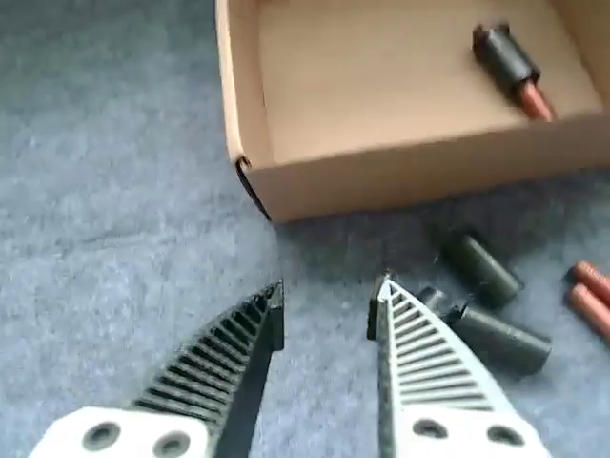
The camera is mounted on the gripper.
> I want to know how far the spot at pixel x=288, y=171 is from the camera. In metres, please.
About 0.154 metres from the camera.
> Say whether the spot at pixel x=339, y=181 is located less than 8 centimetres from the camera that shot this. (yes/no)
no
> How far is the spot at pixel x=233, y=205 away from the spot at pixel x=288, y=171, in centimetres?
About 6.6 centimetres, straight-line.
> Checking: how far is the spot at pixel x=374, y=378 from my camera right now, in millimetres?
Somewhere near 175 millimetres.
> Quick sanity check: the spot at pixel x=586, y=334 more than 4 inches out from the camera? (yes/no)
yes
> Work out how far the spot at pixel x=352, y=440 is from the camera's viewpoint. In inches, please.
Looks like 6.6 inches.
